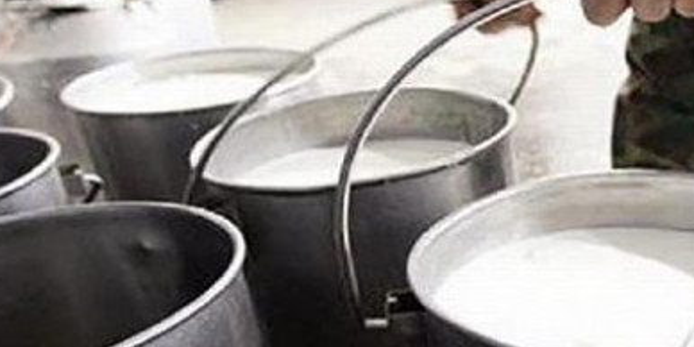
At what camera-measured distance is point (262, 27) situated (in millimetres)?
2798

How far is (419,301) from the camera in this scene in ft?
1.72

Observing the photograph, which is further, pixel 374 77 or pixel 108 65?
pixel 374 77

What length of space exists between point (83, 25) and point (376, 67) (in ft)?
3.45

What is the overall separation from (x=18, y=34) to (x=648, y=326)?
39.2 inches

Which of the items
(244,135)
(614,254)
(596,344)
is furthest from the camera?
(244,135)

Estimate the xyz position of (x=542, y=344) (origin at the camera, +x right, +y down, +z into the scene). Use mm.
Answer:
(114, 99, 525)

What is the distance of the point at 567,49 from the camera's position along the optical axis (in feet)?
6.97

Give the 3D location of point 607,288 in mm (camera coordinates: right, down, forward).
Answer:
(172, 76, 597)

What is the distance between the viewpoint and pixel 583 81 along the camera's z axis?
6.26 feet

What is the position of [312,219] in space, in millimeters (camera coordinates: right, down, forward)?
(-26, 33, 661)

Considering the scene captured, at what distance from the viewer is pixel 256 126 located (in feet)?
2.84

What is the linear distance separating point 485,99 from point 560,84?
3.79 ft

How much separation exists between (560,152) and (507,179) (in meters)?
0.87

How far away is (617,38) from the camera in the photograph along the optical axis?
214cm

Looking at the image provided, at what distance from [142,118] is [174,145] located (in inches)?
1.5

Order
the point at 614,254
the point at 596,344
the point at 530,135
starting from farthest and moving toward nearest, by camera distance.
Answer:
1. the point at 530,135
2. the point at 614,254
3. the point at 596,344

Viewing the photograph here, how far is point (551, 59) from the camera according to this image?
2.07 meters

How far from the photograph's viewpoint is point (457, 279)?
24.3 inches

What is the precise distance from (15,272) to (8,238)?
0.10 feet

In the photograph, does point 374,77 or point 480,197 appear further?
point 374,77

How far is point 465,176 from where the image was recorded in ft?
2.20

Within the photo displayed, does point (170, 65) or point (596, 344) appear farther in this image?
point (170, 65)
